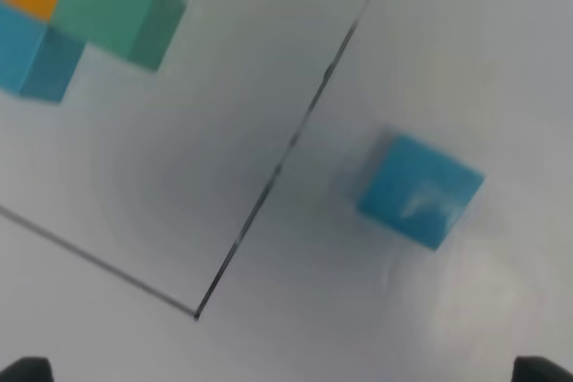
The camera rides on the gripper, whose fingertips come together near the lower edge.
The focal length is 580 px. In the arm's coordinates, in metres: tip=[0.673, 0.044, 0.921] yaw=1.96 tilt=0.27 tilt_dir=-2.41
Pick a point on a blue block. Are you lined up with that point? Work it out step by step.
Blue block: pixel (421, 191)
Spot straight below the gripper: (308, 242)
Offset right in the image: about 0.050 m
Offset up in the image: about 0.028 m
Image right, in the arm's axes = (cos(yaw), sin(yaw)) = (cos(1.96), sin(1.96)) = (-0.379, 0.925)
Image up, in the arm's axes = (-sin(yaw), cos(yaw)) = (-0.925, -0.379)
Move = offset right * image right + offset up * image up = 0.050 * (-0.379, 0.925) + 0.028 * (-0.925, -0.379) = (-0.045, 0.036) m
New position = tip + move = (0.673, 0.044) + (-0.045, 0.036) = (0.628, 0.080) m
Distance to move = sqrt((-0.045)^2 + 0.036^2) = 0.058 m
Lined up (within 0.02 m)? 0.058 >= 0.02, so no
